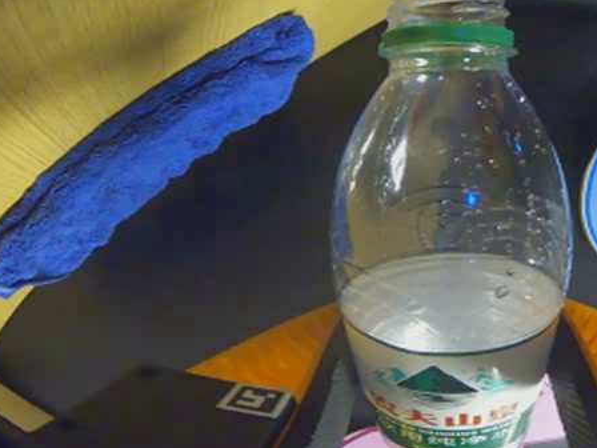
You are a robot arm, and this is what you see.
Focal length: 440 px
Query: The point at (464, 439) is how far from the camera (inches)? Digits only.
Result: 4.4
Query: How far is the point at (473, 279) from where the picture was taken (inches)? Digits only.
Result: 3.7
Query: How much distance separates the camera from the point at (475, 235) (inches)? Digits only.
Result: 3.7
